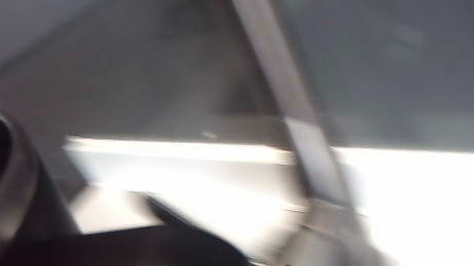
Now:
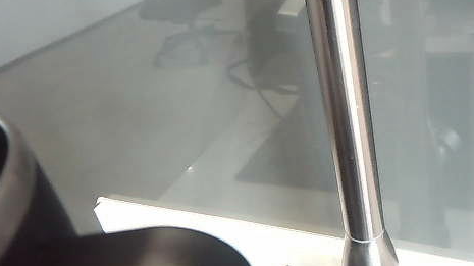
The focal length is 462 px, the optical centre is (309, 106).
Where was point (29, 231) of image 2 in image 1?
on the gripper
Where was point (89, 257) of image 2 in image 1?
on the gripper
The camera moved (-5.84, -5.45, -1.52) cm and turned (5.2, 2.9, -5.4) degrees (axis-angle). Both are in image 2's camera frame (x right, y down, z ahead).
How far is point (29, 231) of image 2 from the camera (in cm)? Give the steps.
Same point in image 1: it moves with the camera, so can't triangulate
Depth ≈ 6.8 cm
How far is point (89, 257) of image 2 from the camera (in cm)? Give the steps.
Same point in image 1: it moves with the camera, so can't triangulate
Depth ≈ 6.6 cm
